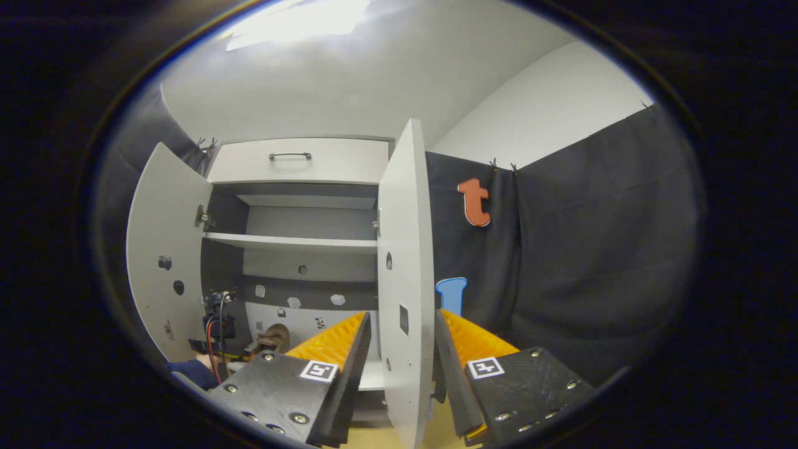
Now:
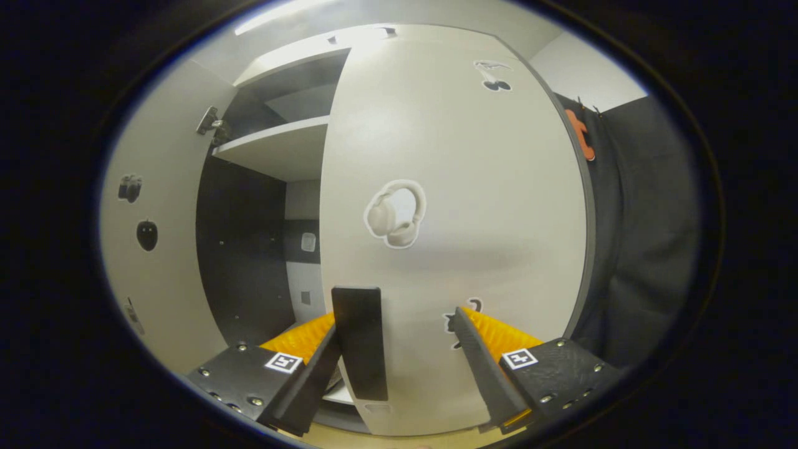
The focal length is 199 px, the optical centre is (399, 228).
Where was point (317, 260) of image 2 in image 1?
[265, 303]
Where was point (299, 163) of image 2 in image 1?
[255, 244]
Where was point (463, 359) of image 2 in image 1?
hidden
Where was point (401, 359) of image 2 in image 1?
hidden
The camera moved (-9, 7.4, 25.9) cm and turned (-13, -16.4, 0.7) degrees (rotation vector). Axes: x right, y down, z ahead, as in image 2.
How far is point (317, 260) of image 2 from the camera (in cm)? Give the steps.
Same point in image 1: (265, 303)
Lens distortion: too large to triangulate
Depth ≈ 44.2 cm
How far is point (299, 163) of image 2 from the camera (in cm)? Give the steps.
Same point in image 1: (255, 244)
Lens distortion: too large to triangulate
Depth ≈ 31.5 cm
